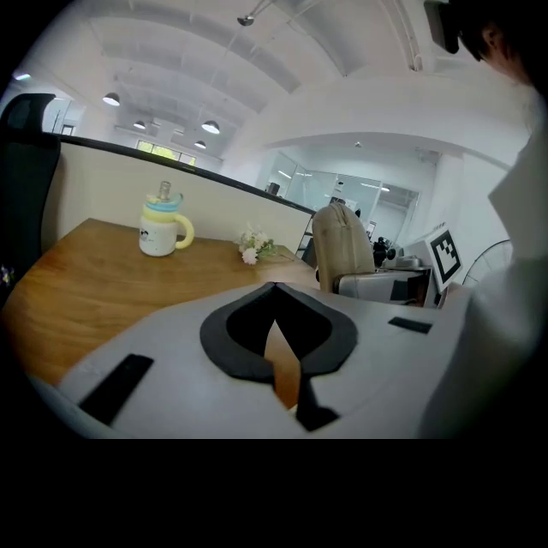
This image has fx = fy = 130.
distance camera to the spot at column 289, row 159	391 cm
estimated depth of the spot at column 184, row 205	46 cm
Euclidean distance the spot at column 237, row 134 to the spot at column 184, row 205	534 cm
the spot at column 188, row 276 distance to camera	30 cm
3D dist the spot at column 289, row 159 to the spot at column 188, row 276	423 cm
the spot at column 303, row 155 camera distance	391 cm
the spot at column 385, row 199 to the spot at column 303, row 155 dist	297 cm
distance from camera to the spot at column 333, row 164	342 cm
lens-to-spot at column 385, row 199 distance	327 cm
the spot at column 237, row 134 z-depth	451 cm
